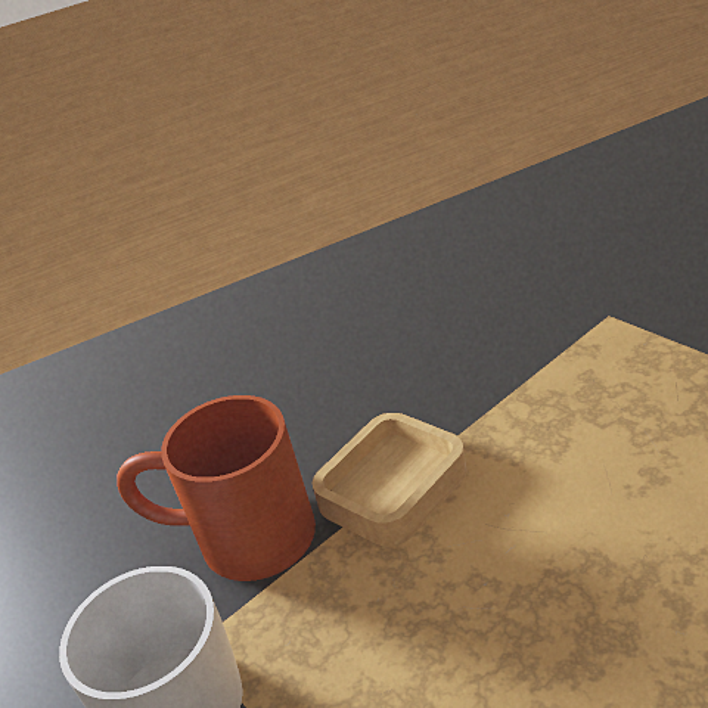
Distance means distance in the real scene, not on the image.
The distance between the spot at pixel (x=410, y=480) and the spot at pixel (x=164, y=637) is 16.2 centimeters.
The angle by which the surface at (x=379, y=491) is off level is 0 deg.
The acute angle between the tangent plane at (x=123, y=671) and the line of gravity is 5 deg.
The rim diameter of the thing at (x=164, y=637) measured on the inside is 6.5 centimeters.
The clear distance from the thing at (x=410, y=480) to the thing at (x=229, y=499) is 0.4 centimeters.
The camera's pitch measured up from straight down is 54 deg.
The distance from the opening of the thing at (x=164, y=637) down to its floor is 5.8 centimeters.
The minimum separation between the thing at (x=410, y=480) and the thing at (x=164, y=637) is 9.6 centimeters.
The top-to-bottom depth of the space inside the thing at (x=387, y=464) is 1.3 centimeters.
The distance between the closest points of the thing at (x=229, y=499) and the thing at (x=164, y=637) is 4.1 centimeters.
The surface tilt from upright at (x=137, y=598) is 1 deg.
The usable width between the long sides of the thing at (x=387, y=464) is 5.3 centimeters.
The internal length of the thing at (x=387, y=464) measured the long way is 6.6 centimeters.
